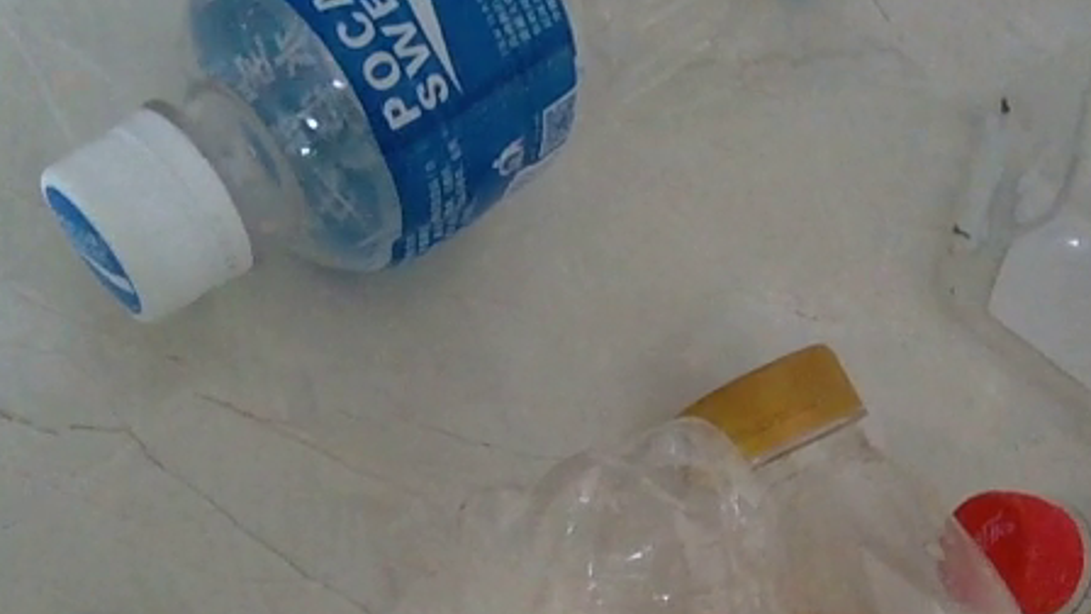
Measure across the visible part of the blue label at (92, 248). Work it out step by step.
Physical size ≈ 2.5 cm
Edges: (49, 188), (138, 313)
Apparent size = sqrt((138 - 49)^2 + (313 - 188)^2) = 153 px
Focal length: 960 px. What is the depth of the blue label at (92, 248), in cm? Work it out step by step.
Depth = focal length * physical size / apparent size = 960 * 2.5 / 153 = 15.7 cm
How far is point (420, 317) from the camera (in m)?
0.213
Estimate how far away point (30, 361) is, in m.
0.179
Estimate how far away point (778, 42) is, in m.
0.277
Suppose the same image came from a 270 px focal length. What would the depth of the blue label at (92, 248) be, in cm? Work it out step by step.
Depth = focal length * physical size / apparent size = 270 * 2.5 / 153 = 4.4 cm
